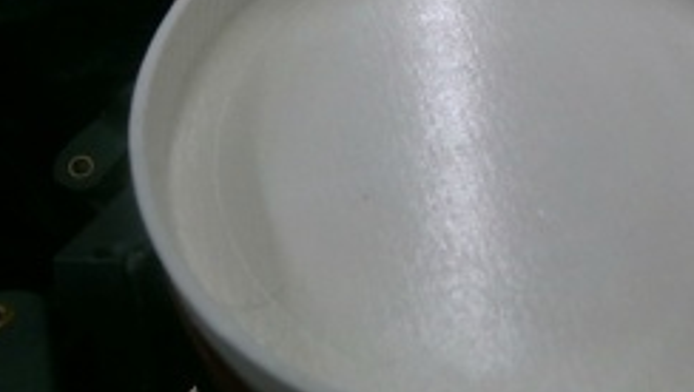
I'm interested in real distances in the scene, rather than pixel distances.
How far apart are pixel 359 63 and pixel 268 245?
3.1cm

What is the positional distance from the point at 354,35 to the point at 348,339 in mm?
46

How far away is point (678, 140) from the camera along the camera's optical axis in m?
0.082

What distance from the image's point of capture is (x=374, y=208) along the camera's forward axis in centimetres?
8.2

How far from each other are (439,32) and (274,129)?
31 millimetres

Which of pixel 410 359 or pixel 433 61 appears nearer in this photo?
pixel 410 359

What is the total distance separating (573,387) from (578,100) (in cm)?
4.1

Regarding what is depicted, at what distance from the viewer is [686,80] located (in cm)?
8.6

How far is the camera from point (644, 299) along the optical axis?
0.073 metres

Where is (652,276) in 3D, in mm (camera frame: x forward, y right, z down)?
(74, 38, 10)

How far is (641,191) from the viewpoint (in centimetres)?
7.9

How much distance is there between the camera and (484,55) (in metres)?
0.092

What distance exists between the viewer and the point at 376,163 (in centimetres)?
8.5

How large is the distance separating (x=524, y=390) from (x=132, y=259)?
0.046 m

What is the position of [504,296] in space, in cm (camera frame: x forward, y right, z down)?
(7.5, 1.9, 1.2)

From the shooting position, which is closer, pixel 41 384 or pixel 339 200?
pixel 41 384

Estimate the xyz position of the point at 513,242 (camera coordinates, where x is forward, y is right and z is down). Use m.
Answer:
(0.078, 0.021, 0.006)

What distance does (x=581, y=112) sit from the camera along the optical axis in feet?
0.281

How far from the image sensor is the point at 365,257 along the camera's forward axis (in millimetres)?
79

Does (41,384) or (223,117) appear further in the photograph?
(223,117)

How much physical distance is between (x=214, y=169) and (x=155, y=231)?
0.017m
